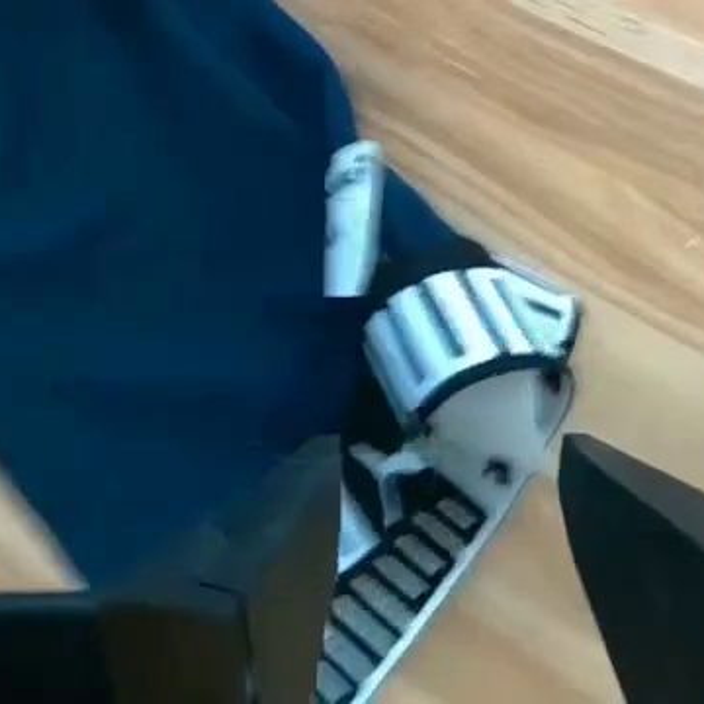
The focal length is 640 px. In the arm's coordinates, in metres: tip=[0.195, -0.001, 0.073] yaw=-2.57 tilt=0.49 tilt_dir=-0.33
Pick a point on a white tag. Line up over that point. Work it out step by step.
White tag: pixel (354, 175)
Going straight down, the gripper lands at: (513, 424)
Error right in the picture ≈ -0.049 m
Error up in the picture ≈ 0.075 m
Picture right, in the arm's axes = (cos(yaw), sin(yaw)) = (cos(-2.57), sin(-2.57)) = (-0.841, -0.541)
Picture up, in the arm's axes = (-sin(yaw), cos(yaw)) = (0.541, -0.841)
Move = error right · picture right + error up · picture up = -0.049 · (-0.841, -0.541) + 0.075 · (0.541, -0.841) = (0.082, -0.037) m
New position = tip + move = (0.195, -0.001) + (0.082, -0.037) = (0.277, -0.038) m
Distance to move = √(0.082² + (-0.037)²) = 0.090 m
Lined up before the move (within 0.02 m)? 0.090 ≥ 0.02, so no
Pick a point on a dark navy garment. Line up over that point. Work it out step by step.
Dark navy garment: pixel (49, 157)
Going straight down, the gripper lands at: (513, 424)
Error right in the picture ≈ -0.176 m
Error up in the picture ≈ 0.096 m
Picture right, in the arm's axes = (cos(yaw), sin(yaw)) = (cos(-2.57), sin(-2.57)) = (-0.841, -0.541)
Picture up, in the arm's axes = (-sin(yaw), cos(yaw)) = (0.541, -0.841)
Move = error right · picture right + error up · picture up = -0.176 · (-0.841, -0.541) + 0.096 · (0.541, -0.841) = (0.200, 0.014) m
New position = tip + move = (0.195, -0.001) + (0.200, 0.014) = (0.395, 0.013) m
Distance to move = √(0.200² + 0.014²) = 0.200 m
Lined up before the move (within 0.02 m)? 0.200 ≥ 0.02, so no
